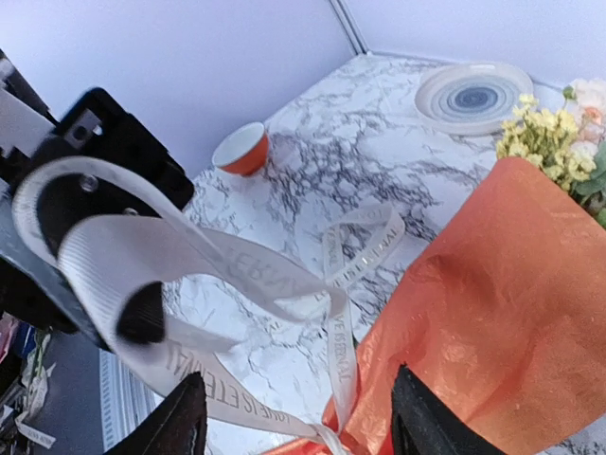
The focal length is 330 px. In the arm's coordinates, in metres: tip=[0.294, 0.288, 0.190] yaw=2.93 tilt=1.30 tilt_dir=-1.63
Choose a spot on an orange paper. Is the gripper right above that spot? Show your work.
Orange paper: at (495, 317)
Spot straight below the gripper: (406, 441)
Offset right in the image ≈ 0.089 m
Offset up in the image ≈ 0.066 m
Image right, in the arm's axes = (cos(yaw), sin(yaw)) = (cos(2.93), sin(2.93)) = (-0.978, 0.210)
Image up, in the arm's axes = (-sin(yaw), cos(yaw)) = (-0.210, -0.978)
Move = offset right · image right + offset up · image up = 0.089 · (-0.978, 0.210) + 0.066 · (-0.210, -0.978) = (-0.101, -0.046) m
Goal = tip + move = (0.294, 0.288) + (-0.101, -0.046) = (0.193, 0.242) m
Distance to move = √((-0.101)² + (-0.046)²) = 0.111 m
Lined up (within 0.02 m)? 0.111 ≥ 0.02, so no
